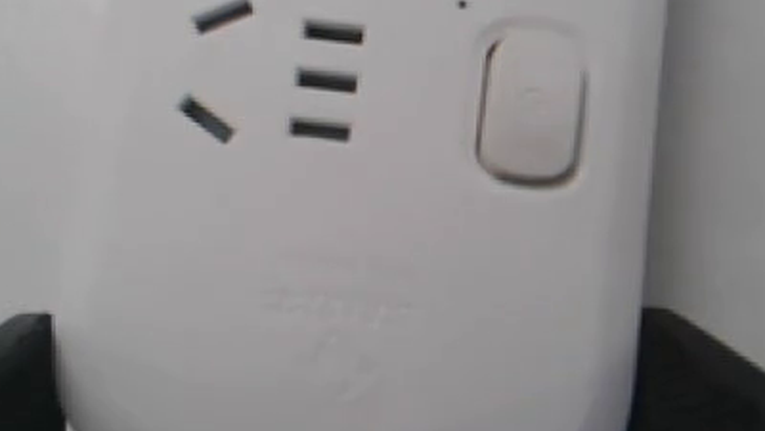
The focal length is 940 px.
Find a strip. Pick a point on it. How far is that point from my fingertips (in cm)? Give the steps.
Where the fingertips would meet: pixel (346, 417), depth ≈ 12.0 cm
Strip: pixel (358, 228), depth ≈ 10.6 cm
Ahead = object depth - fingertip depth = 10.6 - 12.0 = -1.4 cm
Right of the fingertips ≈ 0.1 cm
Down from the fingertips ≈ -2.5 cm
Straight-line distance = sqrt(ahead^2 + right^2 + down^2) = sqrt((-1.4)^2 + 0.1^2 + (-2.5)^2) = 2.9 cm
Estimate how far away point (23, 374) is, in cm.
9.9
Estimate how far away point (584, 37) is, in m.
0.111
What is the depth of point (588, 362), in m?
0.104
